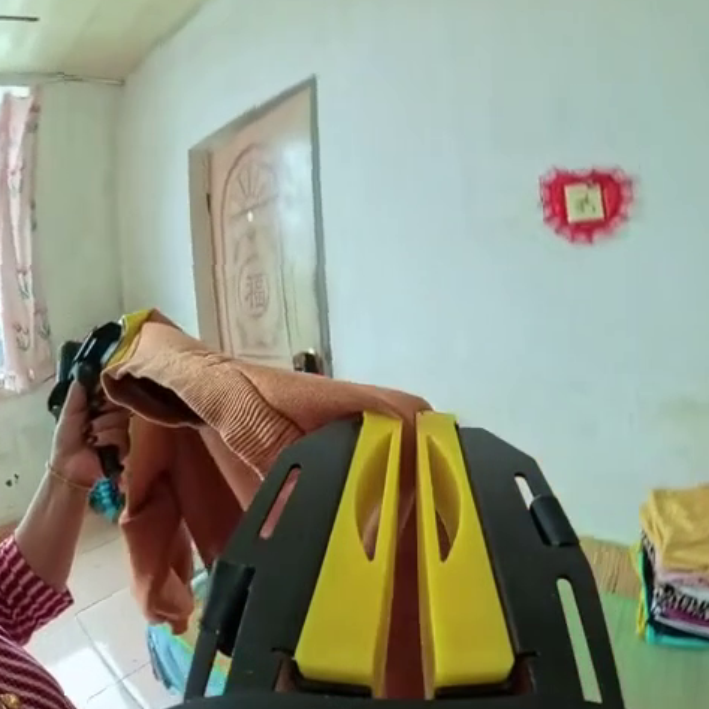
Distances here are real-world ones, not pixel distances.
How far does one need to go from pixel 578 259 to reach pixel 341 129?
891 millimetres

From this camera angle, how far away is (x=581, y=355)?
946 mm

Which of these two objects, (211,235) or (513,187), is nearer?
(513,187)

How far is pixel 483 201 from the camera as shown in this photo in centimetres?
105.9

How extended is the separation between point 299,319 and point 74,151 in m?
1.945

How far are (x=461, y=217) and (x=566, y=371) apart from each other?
1.658 feet

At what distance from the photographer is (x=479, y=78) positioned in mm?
993

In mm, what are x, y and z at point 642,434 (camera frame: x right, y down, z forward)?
(708, 174, 856)

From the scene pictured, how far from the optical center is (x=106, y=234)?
235.8cm

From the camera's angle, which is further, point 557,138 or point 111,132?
point 111,132

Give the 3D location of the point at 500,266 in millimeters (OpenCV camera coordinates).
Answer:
(381, -241, 1060)

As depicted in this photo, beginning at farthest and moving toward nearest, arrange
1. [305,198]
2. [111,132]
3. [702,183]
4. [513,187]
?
[111,132] > [305,198] > [513,187] > [702,183]

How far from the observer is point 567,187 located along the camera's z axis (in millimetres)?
896

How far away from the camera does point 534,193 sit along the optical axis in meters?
0.961

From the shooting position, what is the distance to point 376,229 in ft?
4.325

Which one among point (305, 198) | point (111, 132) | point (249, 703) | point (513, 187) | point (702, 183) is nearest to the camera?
point (249, 703)

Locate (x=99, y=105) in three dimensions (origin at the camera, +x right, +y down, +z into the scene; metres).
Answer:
(-1.638, -1.647, 2.185)

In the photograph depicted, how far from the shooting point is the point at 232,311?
1942 millimetres

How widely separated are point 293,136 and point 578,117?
1.041m

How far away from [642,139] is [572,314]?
0.463 meters

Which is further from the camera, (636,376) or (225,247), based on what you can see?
(225,247)

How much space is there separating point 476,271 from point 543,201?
26.5cm

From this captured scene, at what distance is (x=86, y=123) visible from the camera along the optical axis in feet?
7.031
